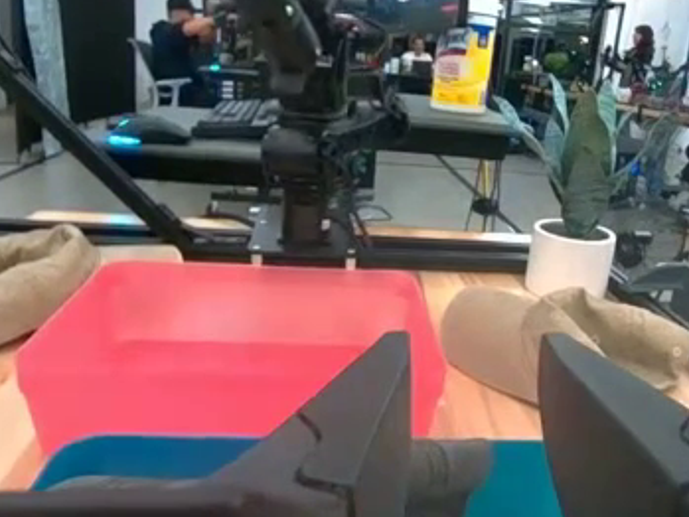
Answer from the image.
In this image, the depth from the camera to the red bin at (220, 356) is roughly 0.545 metres.
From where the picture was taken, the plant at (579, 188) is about 0.657 metres away.
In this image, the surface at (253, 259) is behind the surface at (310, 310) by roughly 0.198 metres.
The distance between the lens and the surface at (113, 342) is 0.547 metres.
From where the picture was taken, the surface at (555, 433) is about 0.092 metres away.
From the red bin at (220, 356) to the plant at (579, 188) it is 0.399 metres.
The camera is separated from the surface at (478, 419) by 0.468 metres.
